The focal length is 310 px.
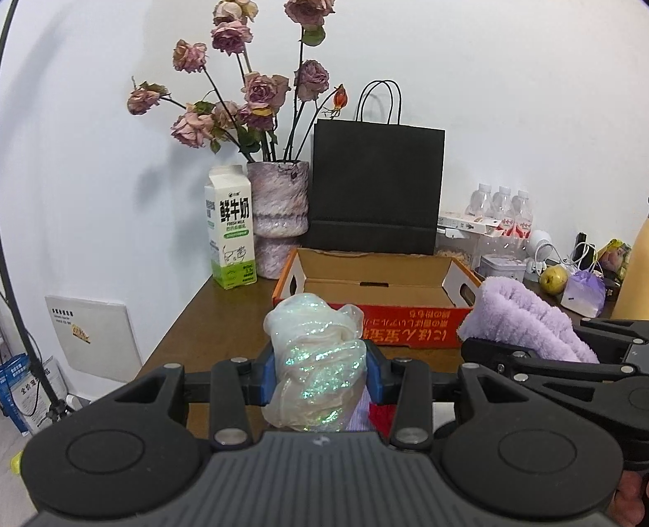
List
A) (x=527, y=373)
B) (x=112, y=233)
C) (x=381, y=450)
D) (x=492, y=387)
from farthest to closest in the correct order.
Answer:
1. (x=112, y=233)
2. (x=527, y=373)
3. (x=492, y=387)
4. (x=381, y=450)

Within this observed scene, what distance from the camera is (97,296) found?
0.792 metres

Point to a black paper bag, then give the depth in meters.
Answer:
[375, 190], 0.585 meters

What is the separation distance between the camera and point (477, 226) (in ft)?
1.882

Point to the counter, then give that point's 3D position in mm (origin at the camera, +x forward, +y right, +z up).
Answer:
[192, 326], at (455, -212, -100)

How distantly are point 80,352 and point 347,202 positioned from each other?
1.095 m

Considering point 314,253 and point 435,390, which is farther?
point 314,253

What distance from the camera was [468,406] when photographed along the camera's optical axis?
0.073m

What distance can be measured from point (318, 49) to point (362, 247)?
466 mm

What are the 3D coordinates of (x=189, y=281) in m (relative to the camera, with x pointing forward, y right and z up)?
(0.771, -0.361, -0.046)

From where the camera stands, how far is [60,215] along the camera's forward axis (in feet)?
2.295

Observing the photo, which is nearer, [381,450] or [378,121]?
[381,450]

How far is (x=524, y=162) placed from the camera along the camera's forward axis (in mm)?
655

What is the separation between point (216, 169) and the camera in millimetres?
542

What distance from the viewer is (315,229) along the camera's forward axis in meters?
0.613

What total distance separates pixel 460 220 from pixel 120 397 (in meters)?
0.641

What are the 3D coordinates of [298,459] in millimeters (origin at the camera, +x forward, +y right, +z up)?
(51, -5, -38)

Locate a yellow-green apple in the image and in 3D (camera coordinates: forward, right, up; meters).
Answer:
[554,278], at (0.575, 0.538, -0.033)

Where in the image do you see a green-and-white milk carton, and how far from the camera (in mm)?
(232, 235), 563 mm

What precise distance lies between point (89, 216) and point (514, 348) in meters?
0.988

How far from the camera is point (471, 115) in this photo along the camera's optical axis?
2.046 ft
